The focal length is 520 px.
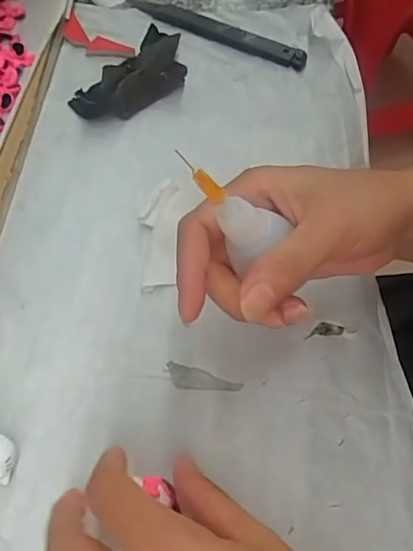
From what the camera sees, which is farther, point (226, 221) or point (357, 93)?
point (357, 93)

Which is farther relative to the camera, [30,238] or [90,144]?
[90,144]

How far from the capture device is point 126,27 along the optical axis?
391 mm

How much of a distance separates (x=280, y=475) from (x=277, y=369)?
0.051 metres

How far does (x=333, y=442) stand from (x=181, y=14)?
1.055 feet

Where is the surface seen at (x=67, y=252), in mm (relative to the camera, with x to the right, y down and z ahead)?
(-81, -13, 299)

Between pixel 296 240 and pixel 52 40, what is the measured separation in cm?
25.3

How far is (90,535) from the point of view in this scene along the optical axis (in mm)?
179

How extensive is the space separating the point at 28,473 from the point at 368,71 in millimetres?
1121

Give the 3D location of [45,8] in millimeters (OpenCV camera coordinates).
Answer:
(-117, -193, 368)

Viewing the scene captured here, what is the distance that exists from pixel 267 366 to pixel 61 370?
10.6 centimetres

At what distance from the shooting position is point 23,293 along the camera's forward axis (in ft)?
0.929

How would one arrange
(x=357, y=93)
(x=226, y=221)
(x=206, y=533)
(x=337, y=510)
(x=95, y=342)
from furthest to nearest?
(x=357, y=93) > (x=95, y=342) > (x=337, y=510) > (x=226, y=221) > (x=206, y=533)

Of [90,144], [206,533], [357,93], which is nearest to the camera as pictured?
[206,533]

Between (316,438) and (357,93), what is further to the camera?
(357,93)

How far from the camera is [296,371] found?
27.1 cm

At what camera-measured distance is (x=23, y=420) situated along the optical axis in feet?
0.834

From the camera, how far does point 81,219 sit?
1.008 feet

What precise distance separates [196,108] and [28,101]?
111 mm

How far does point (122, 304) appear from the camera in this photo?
0.287 metres

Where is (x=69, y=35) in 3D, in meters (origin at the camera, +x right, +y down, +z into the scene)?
(-0.102, -0.179, 0.380)

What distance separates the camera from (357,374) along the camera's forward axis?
277 millimetres

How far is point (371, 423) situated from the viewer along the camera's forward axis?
265mm
